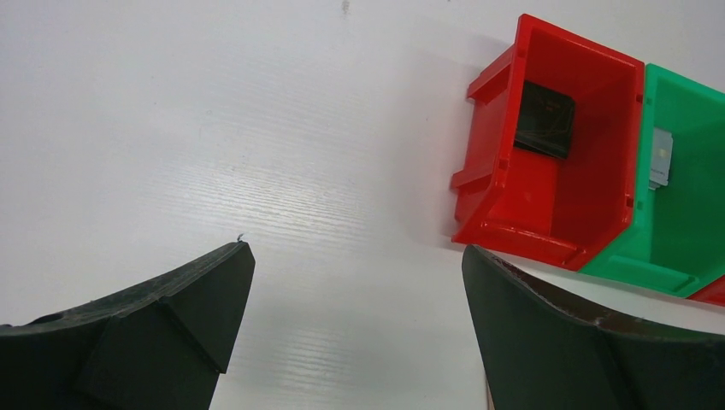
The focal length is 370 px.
Q1. Relative to the fingertips, is the black credit card near (543, 120) or the green plastic bin near (684, 240) nearer?
A1. The black credit card

